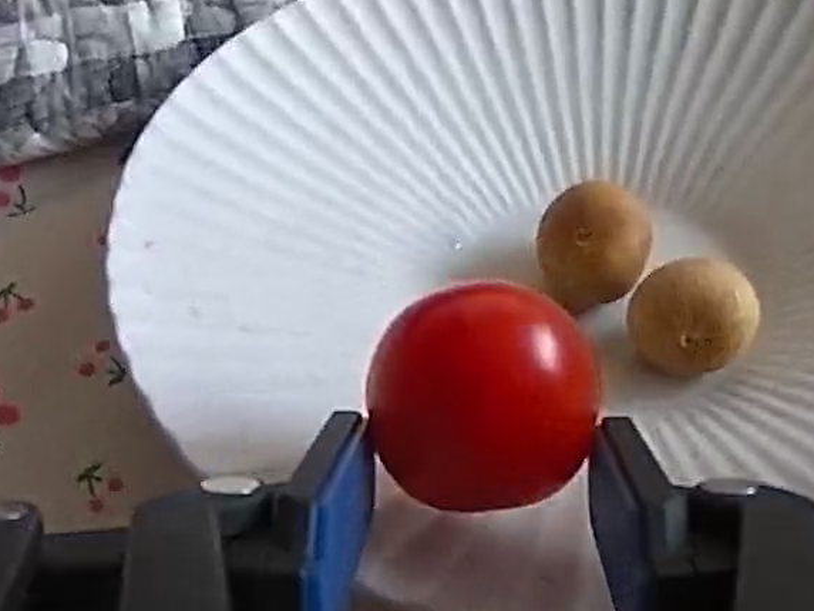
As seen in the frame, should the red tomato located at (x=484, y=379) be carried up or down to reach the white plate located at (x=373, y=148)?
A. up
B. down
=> A
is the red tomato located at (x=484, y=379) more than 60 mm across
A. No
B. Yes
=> A
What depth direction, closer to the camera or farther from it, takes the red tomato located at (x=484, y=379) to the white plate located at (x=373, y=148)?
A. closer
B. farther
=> B
